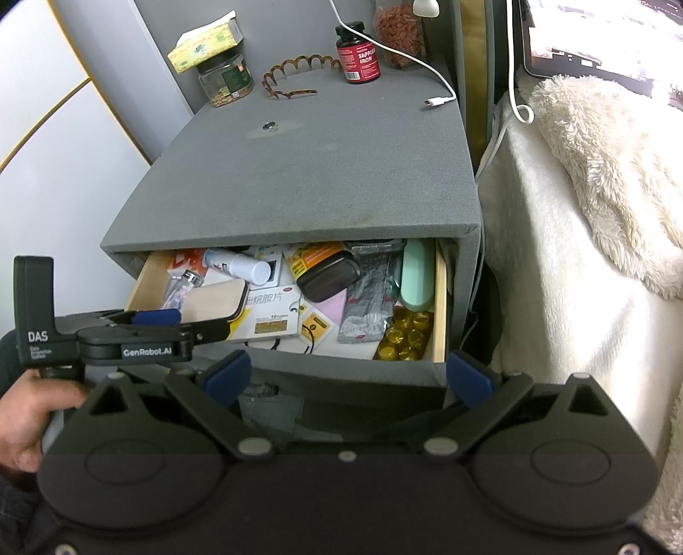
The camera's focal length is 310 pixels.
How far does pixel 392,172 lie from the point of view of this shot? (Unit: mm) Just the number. 279
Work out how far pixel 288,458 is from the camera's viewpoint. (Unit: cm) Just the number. 4.9
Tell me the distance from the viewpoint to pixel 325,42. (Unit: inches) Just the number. 19.1
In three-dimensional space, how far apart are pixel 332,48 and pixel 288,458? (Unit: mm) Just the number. 648
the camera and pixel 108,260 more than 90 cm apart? No
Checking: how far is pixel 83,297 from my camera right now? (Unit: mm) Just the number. 431
